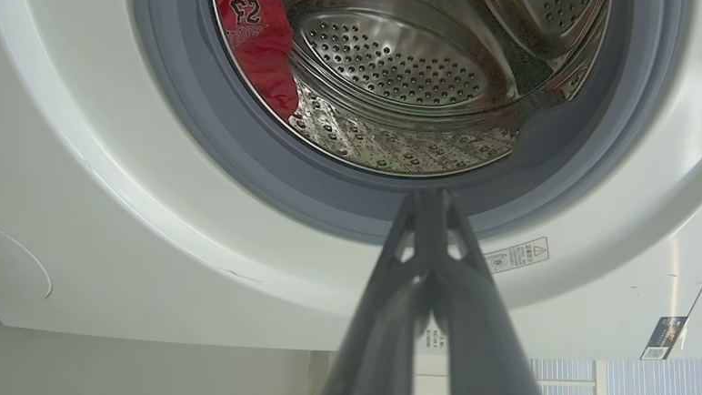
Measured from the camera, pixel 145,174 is 39.0 centimeters away.
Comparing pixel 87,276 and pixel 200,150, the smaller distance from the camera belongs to pixel 200,150.
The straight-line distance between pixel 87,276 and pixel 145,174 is 13.6 centimeters.
